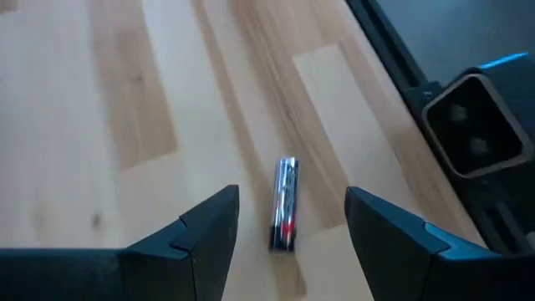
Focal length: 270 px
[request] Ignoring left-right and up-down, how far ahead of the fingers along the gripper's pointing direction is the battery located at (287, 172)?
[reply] About 37 mm.
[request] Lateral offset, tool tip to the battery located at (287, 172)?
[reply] Left 1 mm.
